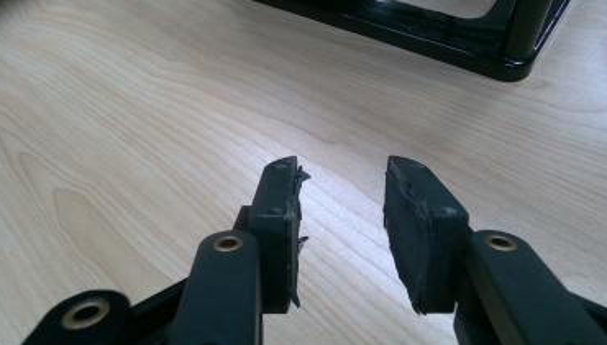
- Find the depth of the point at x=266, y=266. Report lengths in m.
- Around 0.077 metres.
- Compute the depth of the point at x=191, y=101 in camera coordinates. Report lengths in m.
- Roughly 0.262 metres.
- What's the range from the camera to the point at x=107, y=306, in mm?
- Looks like 59 millimetres.
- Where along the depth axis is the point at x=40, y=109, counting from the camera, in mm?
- Its depth is about 301 millimetres.
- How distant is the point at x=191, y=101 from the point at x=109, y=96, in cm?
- Estimated: 7.9 centimetres.
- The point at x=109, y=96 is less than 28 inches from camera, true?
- yep
